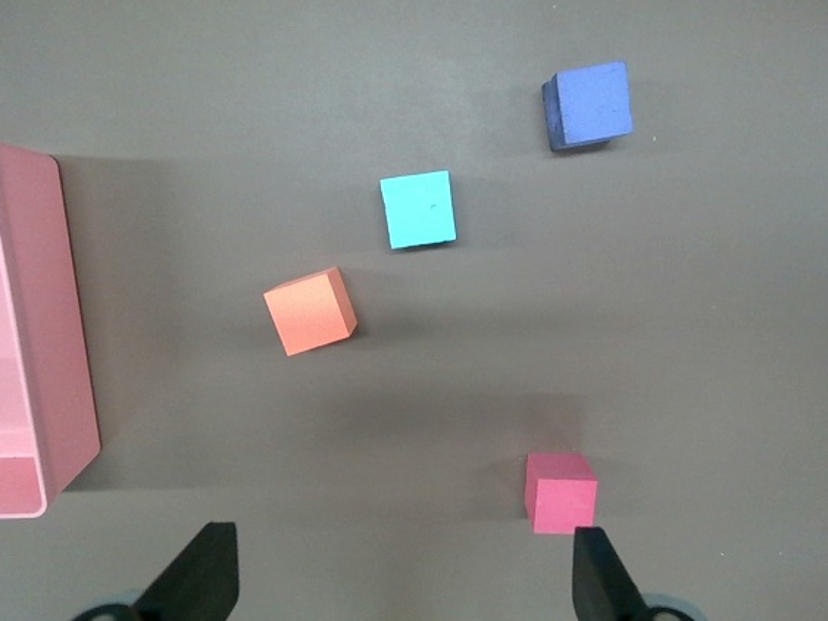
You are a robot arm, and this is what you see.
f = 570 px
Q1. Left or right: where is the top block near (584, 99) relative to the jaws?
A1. Right

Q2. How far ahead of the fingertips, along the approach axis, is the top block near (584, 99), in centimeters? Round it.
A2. 33 cm

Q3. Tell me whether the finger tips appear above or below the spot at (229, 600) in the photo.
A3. Above

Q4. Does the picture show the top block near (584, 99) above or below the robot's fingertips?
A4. Above

